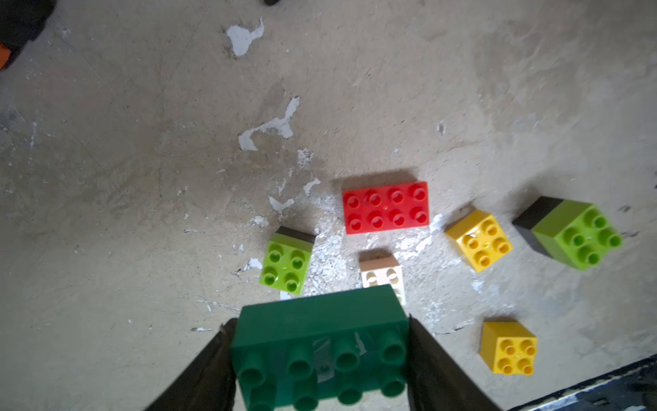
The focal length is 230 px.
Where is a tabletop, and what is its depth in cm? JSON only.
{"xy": [142, 142], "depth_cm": 19.3}
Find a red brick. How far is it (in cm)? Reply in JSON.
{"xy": [385, 207], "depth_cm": 17.4}
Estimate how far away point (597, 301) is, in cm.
19.8
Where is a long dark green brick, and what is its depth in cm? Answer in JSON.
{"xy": [320, 356], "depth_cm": 7.9}
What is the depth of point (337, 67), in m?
0.180
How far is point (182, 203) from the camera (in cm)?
19.9
